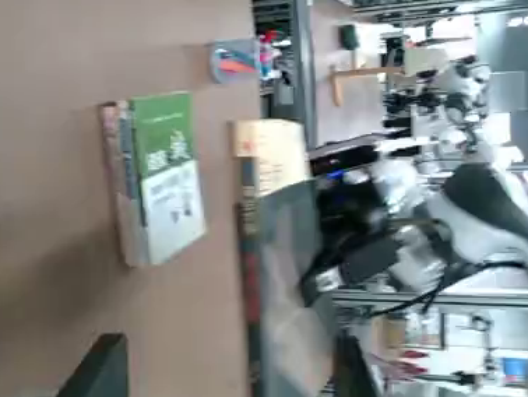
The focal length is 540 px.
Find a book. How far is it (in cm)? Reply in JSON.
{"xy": [150, 139], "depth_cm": 76.3}
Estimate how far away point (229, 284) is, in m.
1.15
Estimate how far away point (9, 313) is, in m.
0.56
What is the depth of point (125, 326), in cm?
76.7
